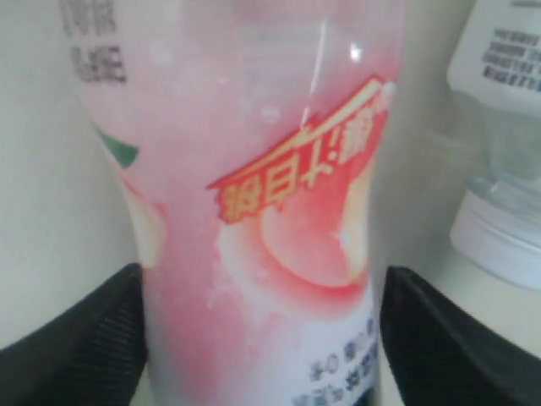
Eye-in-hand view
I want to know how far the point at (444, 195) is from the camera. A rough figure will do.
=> ~0.14 meters
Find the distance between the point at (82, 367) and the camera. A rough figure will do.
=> ~0.08 meters
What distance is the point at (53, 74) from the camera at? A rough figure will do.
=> ~0.12 meters
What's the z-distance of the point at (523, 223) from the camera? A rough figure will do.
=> ~0.10 meters
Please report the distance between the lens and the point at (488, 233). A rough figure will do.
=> ~0.11 meters
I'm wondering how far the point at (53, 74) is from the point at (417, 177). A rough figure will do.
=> ~0.12 meters
